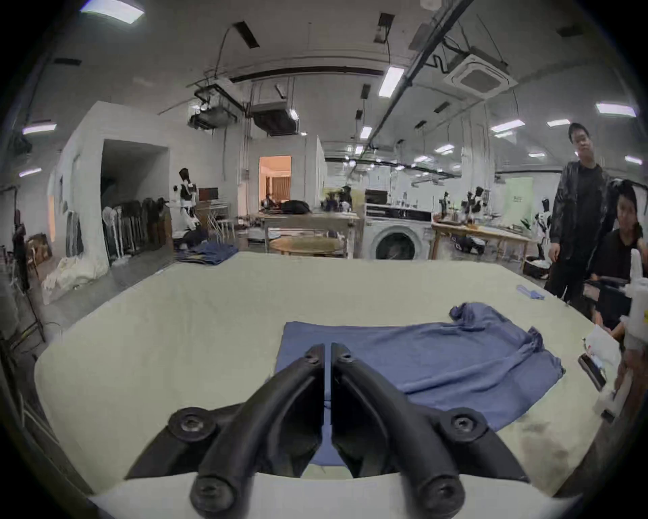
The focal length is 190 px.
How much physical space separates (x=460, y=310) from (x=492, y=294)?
35.9cm

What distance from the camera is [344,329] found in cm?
41.7

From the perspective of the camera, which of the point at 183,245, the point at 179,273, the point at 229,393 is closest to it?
the point at 229,393

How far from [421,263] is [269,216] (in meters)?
1.21

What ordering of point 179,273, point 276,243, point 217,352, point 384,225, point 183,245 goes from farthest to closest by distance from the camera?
point 183,245 → point 276,243 → point 384,225 → point 179,273 → point 217,352

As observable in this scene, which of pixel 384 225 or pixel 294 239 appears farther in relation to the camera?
pixel 294 239

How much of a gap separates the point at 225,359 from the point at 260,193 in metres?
6.58

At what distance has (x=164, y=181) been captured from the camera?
10.852 feet

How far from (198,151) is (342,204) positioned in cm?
457.0

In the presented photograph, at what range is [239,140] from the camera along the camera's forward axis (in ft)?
15.93

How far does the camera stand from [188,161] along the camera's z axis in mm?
3805

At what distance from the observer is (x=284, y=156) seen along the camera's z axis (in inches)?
225.78

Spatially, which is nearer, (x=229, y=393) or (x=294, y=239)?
(x=229, y=393)

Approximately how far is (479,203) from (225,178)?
22.750ft

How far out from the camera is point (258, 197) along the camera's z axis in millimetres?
6059

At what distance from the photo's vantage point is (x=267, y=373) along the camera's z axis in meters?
0.29

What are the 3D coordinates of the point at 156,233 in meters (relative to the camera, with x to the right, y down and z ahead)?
(-3.785, -0.604, 3.240)

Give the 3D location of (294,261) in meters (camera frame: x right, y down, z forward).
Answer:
(-0.144, 0.005, 0.920)

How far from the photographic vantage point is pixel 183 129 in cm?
333.2

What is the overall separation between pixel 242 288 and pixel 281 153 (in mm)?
6328

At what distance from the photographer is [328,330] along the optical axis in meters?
0.41

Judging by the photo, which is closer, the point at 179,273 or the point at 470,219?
the point at 179,273

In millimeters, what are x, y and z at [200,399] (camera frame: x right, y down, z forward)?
(-198, 223, 212)
